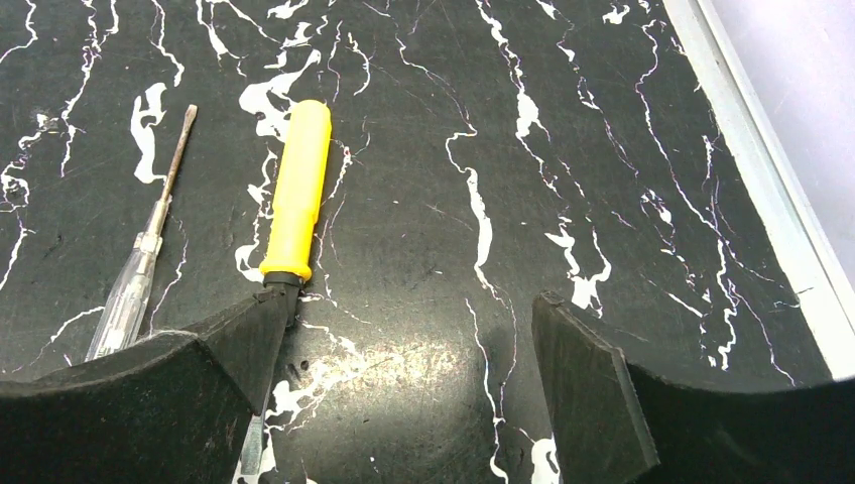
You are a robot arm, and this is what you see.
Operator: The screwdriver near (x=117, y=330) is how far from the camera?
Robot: Around 15.0 cm
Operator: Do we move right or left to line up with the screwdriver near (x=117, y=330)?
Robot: Left
